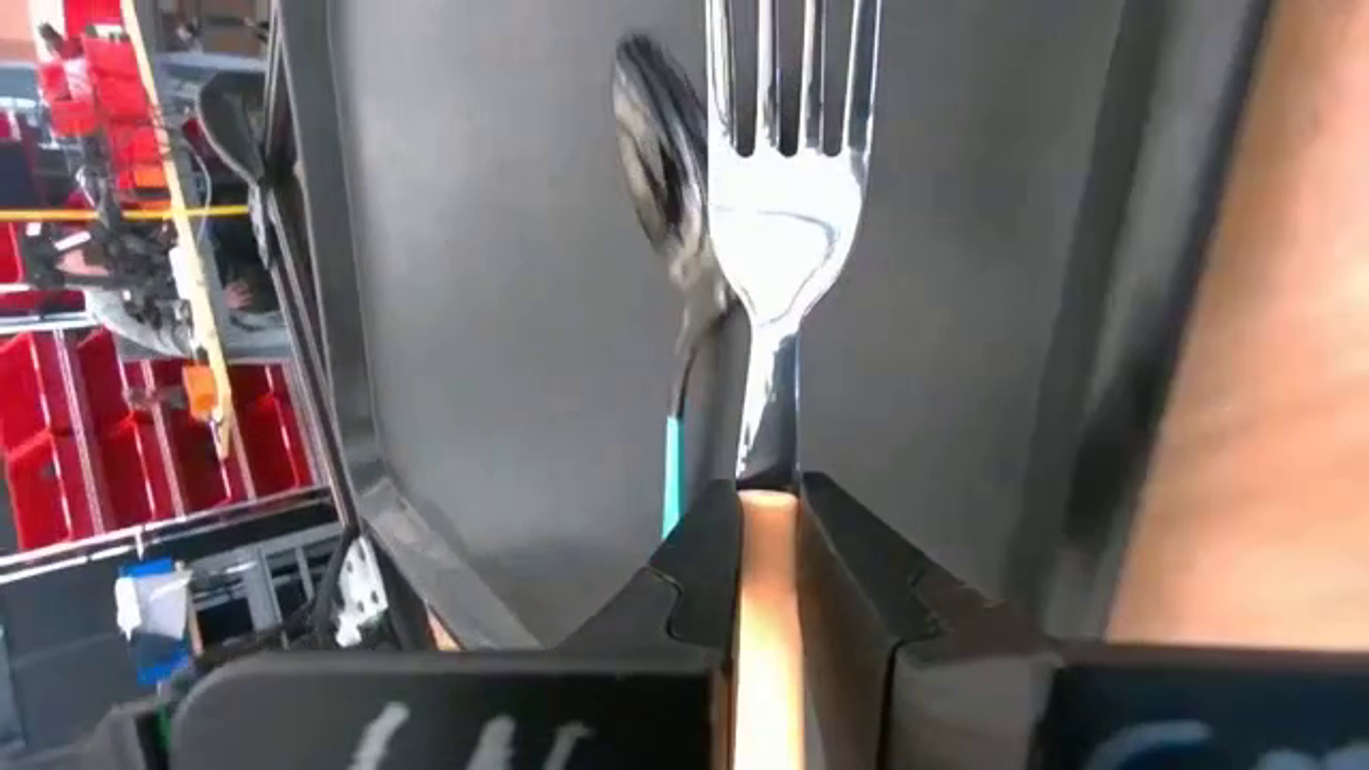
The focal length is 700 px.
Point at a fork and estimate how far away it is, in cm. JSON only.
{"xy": [786, 199], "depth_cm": 10.1}
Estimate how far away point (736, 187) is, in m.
0.102
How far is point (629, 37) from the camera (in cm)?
18.6
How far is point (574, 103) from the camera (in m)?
0.212
